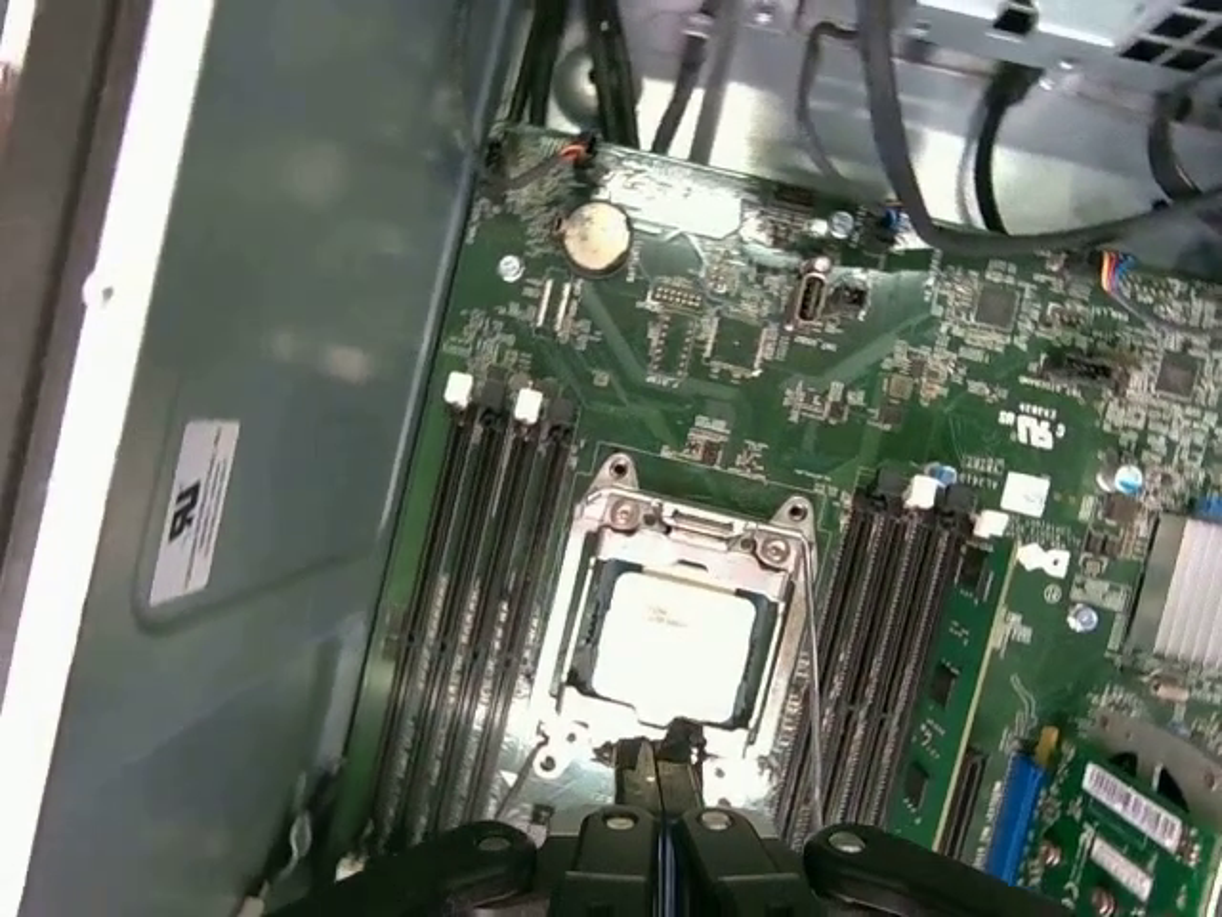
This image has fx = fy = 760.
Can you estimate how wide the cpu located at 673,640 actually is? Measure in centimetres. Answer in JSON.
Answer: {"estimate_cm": 4.4}
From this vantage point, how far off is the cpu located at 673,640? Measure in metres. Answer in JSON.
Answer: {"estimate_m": 0.226}
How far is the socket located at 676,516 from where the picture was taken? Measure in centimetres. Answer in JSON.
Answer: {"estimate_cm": 22.7}
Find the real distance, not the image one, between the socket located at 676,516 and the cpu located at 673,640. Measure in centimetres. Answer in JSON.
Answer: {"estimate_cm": 3.7}
